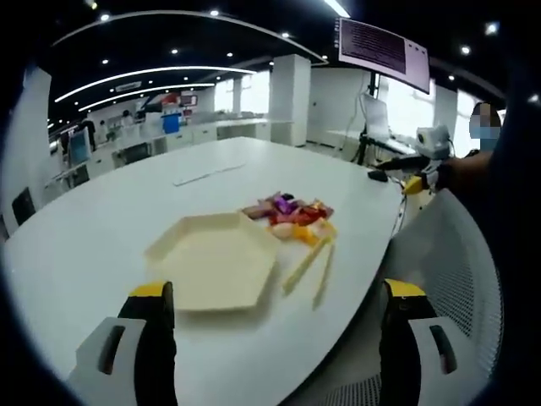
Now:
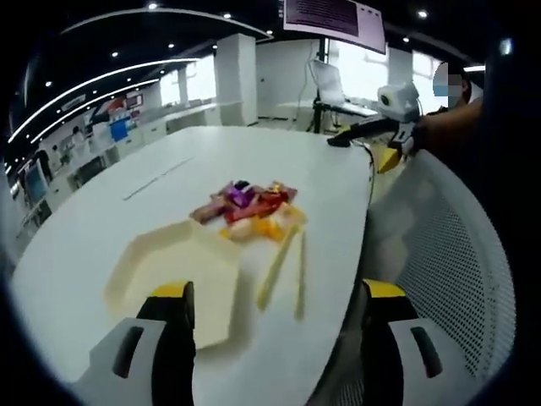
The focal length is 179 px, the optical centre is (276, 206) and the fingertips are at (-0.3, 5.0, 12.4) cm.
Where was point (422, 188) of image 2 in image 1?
[441, 224]
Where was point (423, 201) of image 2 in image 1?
[441, 236]
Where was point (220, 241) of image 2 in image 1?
[265, 235]
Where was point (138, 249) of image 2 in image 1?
[185, 227]
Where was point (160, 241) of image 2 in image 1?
[208, 225]
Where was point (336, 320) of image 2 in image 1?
[346, 317]
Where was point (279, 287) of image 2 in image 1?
[304, 280]
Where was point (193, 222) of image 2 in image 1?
[242, 216]
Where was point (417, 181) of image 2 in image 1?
[438, 218]
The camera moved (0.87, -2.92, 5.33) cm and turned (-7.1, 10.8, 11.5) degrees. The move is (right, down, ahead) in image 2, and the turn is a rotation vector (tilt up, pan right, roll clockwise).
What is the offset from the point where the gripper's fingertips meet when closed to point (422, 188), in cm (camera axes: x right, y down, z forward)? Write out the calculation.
Same point in image 1: (441, 224)
Lens distortion: too large to triangulate
Depth ≈ 20.9 cm
Right of the camera ≈ 22.7 cm
Down from the camera ≈ -2.8 cm
From the fingertips = (right, down, depth) - fingertips = (22.7, -2.8, 20.9) - (-0.3, 5.0, 12.4) = (23.0, -7.8, 8.5) cm
Is that point where the fingertips would close? no
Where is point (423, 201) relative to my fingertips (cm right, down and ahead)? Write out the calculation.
Same point in image 1: (441, 236)
Lens distortion: too large to triangulate
Depth ≈ 19.8 cm
Right of the camera ≈ 21.8 cm
Down from the camera ≈ -0.7 cm
From the fingertips = (right, down, depth) - fingertips = (21.8, -0.7, 19.8) - (-0.3, 5.0, 12.4) = (22.1, -5.7, 7.4) cm
Is that point where the fingertips would close? no
